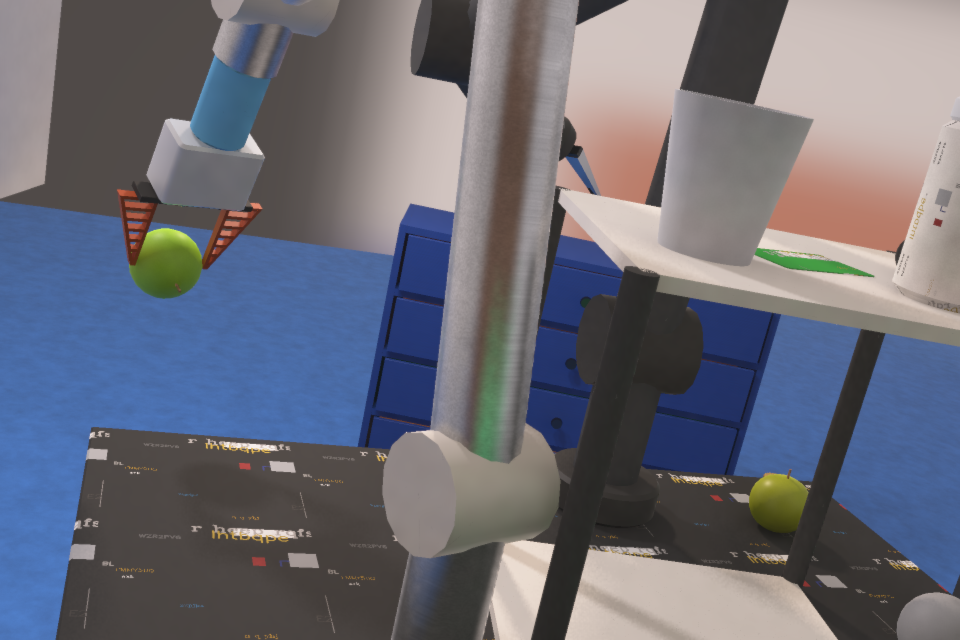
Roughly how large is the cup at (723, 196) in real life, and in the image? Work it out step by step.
Physical size ≈ 9.8 cm
Opposite edges: (709, 261), (744, 103)
Size in the image = √((744 − 709)² + (261 − 103)²) = 162 px
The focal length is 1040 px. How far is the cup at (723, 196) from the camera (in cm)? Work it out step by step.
Distance = focal length × physical size ÷ size in the image = 1040 × 9.8 ÷ 162 = 62.9 cm
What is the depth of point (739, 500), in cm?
113.8
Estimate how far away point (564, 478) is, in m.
1.013
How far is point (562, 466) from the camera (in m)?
1.035
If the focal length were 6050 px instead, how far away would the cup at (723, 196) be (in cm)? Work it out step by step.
Distance = focal length × physical size ÷ size in the image = 6050 × 9.8 ÷ 162 = 366.0 cm
